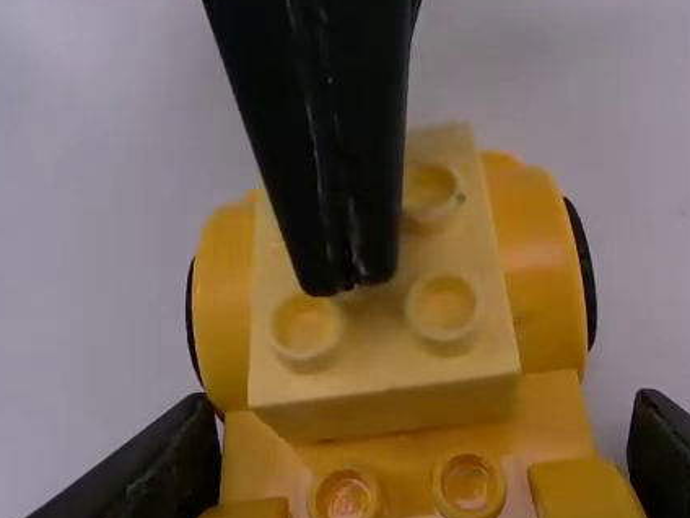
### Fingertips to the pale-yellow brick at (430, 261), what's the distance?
I'd put it at 31 mm.

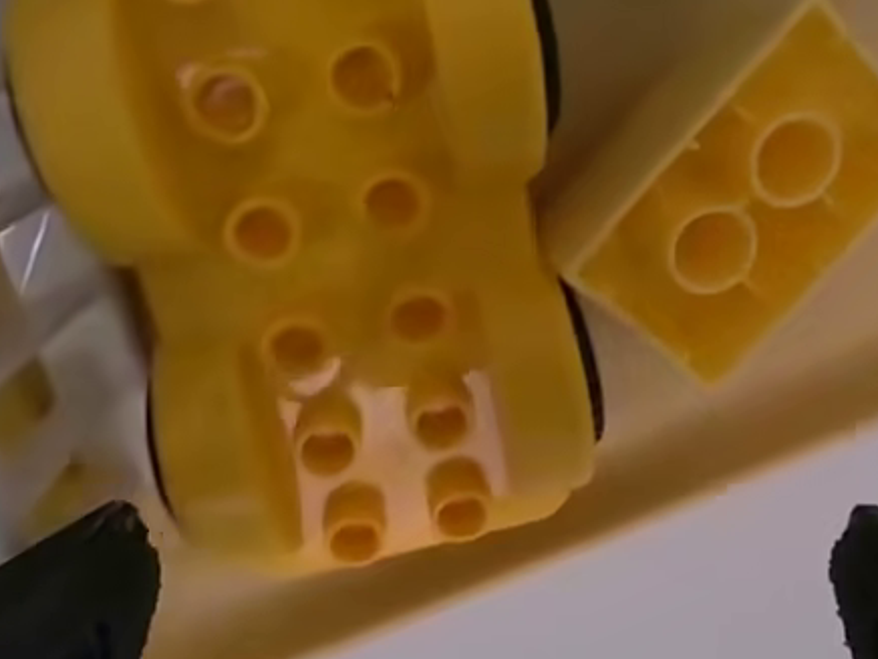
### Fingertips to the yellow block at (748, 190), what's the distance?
I'd put it at 57 mm.

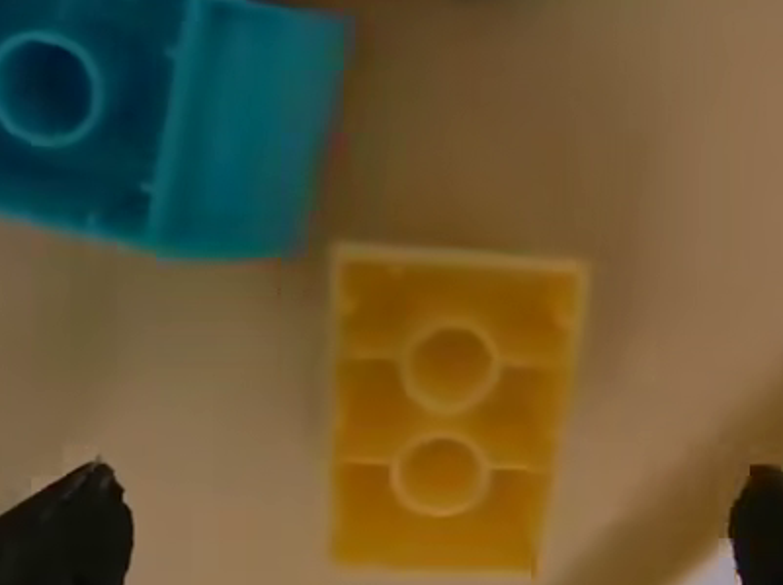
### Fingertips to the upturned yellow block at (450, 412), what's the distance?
I'd put it at 13 mm.

